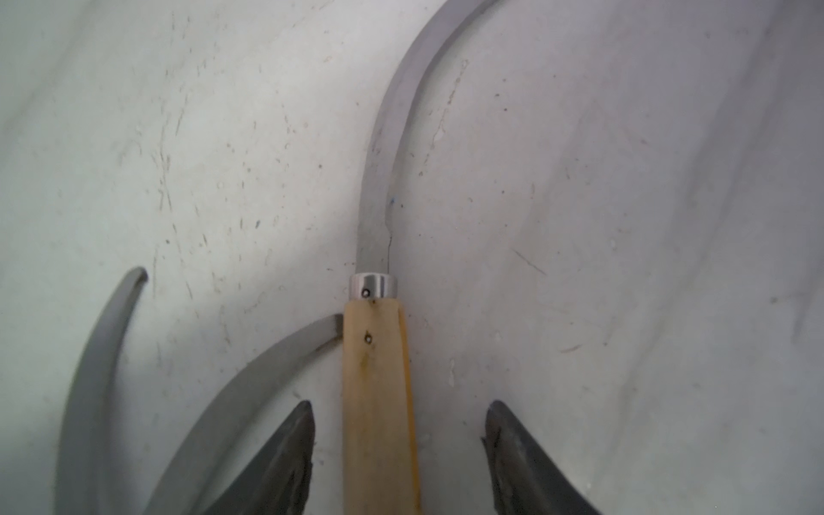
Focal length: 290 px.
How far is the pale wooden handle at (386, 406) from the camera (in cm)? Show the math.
True size ≈ 2.1 cm
Edge pixels: (343, 408), (412, 406)
Size in the image = √((412 − 343)² + (408 − 406)²) = 69 px
Distance from the camera = focal length × true size / size in the image = 290 × 2.1 / 69 = 8.8 cm
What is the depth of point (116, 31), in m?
0.16
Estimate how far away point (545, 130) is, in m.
0.12
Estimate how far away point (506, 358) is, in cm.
10.1
